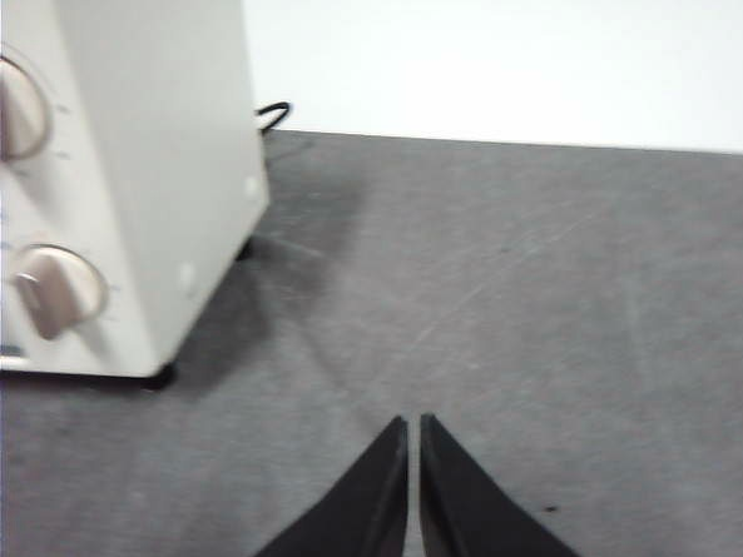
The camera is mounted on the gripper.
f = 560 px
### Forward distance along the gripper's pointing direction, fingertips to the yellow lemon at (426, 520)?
Not visible.

